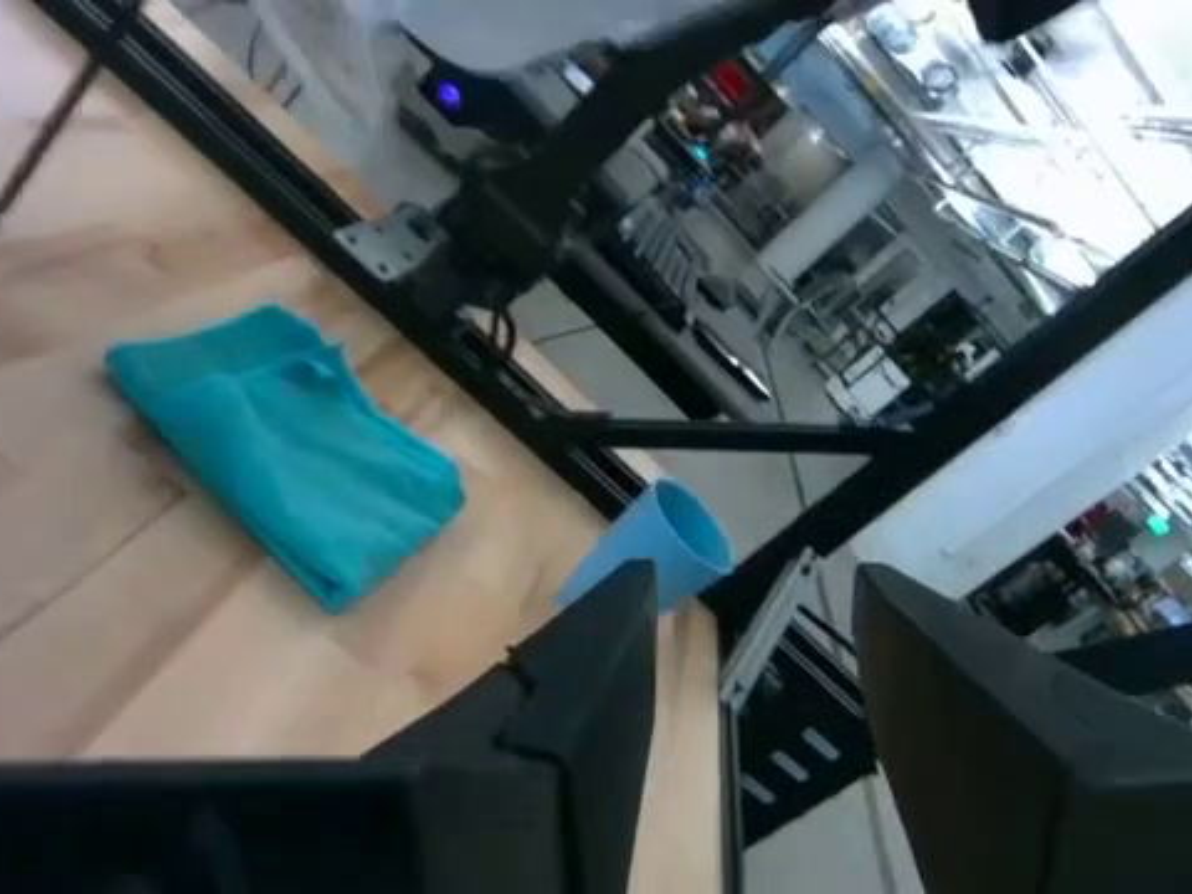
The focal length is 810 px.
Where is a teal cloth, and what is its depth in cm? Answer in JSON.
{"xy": [326, 480], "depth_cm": 42.7}
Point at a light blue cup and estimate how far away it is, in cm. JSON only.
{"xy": [664, 532], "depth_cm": 50.5}
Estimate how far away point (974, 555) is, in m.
4.070
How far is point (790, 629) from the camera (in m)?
0.767
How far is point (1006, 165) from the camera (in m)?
4.473
